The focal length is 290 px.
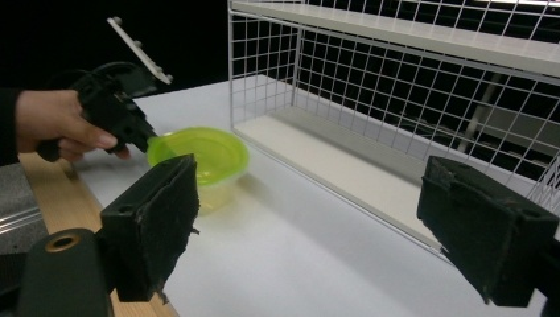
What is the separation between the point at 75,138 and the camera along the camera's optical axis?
1.030 ft

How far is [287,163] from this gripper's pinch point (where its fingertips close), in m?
0.304

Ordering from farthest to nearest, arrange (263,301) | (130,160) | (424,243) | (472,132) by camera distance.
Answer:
(472,132) > (130,160) > (424,243) > (263,301)

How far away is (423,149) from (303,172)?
0.722 feet

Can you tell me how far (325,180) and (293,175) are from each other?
0.157ft

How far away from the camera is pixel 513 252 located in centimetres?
6.1

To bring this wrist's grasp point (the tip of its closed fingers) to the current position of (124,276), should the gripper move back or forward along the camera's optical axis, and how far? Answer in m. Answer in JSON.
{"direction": "back", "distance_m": 0.049}

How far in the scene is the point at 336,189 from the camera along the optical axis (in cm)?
36.8

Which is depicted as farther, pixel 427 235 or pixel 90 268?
pixel 427 235

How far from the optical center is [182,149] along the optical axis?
357 mm

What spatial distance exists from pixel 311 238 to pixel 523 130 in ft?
1.171

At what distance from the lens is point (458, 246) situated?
77 mm

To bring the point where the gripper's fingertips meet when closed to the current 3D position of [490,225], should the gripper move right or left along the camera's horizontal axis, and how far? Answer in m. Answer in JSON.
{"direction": "right", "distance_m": 0.040}

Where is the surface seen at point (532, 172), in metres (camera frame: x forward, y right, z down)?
(0.453, 0.403, 0.023)

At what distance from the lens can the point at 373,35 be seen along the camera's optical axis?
0.901 feet

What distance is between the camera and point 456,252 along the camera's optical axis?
78 mm

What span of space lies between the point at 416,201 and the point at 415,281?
0.364ft

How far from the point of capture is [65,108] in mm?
309

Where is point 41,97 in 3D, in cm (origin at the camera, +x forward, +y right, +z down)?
(30.6, -25.5, -6.6)

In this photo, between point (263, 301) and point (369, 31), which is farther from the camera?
point (369, 31)

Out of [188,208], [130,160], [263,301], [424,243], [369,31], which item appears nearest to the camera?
[188,208]

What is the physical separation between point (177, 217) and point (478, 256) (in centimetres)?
7.7

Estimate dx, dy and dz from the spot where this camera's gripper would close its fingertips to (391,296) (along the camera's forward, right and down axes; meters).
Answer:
(0.143, 0.092, 0.117)

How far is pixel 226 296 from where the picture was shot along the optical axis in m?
0.243

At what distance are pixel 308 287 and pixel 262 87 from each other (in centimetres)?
52.7

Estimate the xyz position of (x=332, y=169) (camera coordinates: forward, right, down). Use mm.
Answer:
(397, 73, 16)
